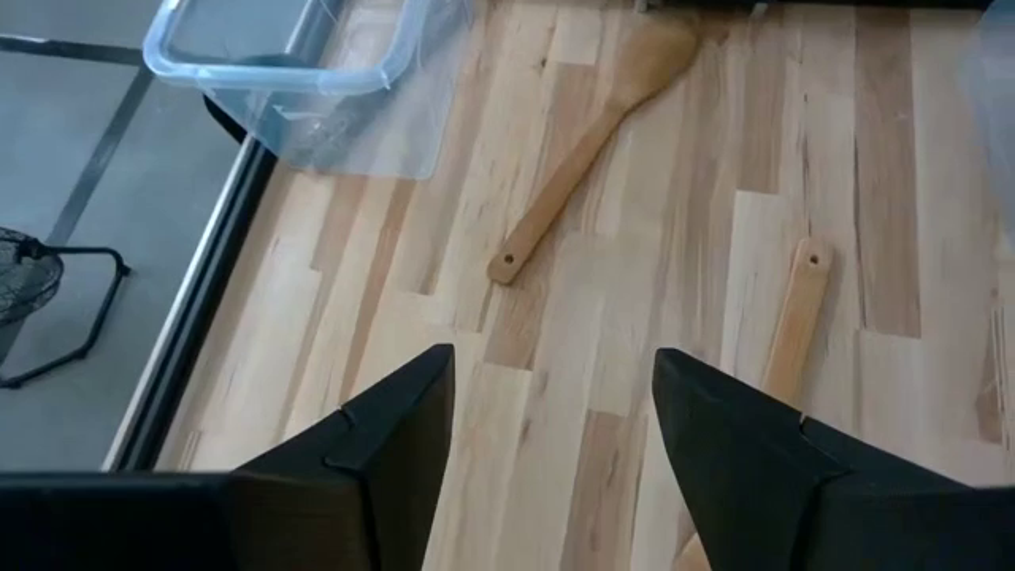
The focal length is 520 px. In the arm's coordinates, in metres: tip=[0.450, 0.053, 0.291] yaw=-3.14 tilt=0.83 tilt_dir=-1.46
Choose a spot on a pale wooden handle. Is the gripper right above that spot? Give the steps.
Pale wooden handle: at (513, 254)
Where the gripper would land: (575, 497)
Error right in the image ≈ -0.040 m
Error up in the image ≈ 0.179 m
Image right, in the arm's axes = (cos(yaw), sin(yaw)) = (cos(-3.14), sin(-3.14)) = (-1.000, -0.002)
Image up, in the arm's axes = (-sin(yaw), cos(yaw)) = (0.002, -1.000)
Move = error right * image right + error up * image up = -0.040 * (-1.000, -0.002) + 0.179 * (0.002, -1.000) = (0.040, -0.179) m
Target = tip + move = (0.450, 0.053) + (0.040, -0.179) = (0.490, -0.126) m
Distance to move = sqrt(0.040^2 + (-0.179)^2) = 0.183 m
Lined up (within 0.02 m)? 0.183 >= 0.02, so no
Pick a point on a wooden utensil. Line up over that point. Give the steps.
Wooden utensil: at (660, 48)
Where the gripper would land: (575, 497)
Error right in the image ≈ 0.099 m
Error up in the image ≈ 0.371 m
Image right, in the arm's axes = (cos(yaw), sin(yaw)) = (cos(-3.14), sin(-3.14)) = (-1.000, -0.002)
Image up, in the arm's axes = (-sin(yaw), cos(yaw)) = (0.002, -1.000)
Move = error right * image right + error up * image up = 0.099 * (-1.000, -0.002) + 0.371 * (0.002, -1.000) = (-0.098, -0.371) m
Target = tip + move = (0.450, 0.053) + (-0.098, -0.371) = (0.352, -0.318) m
Distance to move = sqrt((-0.098)^2 + (-0.371)^2) = 0.384 m
Lined up to begin with (within 0.02 m)? 0.384 >= 0.02, so no
